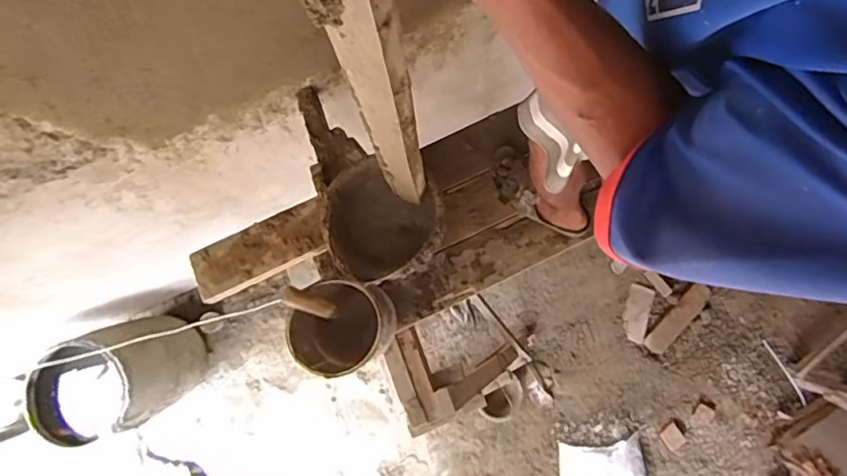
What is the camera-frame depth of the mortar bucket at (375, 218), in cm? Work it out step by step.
Opposite edges: (370, 155), (370, 282)
Physical size parallel to the image plane ≈ 27.0 cm
Apparent size = 282 - 155 = 127 px
Focal length ≈ 560 px
Distance from the camera = focal length × physical size / apparent size = 560 × 27.0 / 127 = 119.1 cm
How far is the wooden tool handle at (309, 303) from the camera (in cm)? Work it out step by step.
Opposite edges: (283, 294), (335, 313)
Physical size parallel to the image plane ≈ 10.6 cm
Apparent size = √((335 - 283)² + (313 - 294)²) = 55 px
Distance from the camera = focal length × physical size / apparent size = 560 × 10.6 / 55 = 107.9 cm
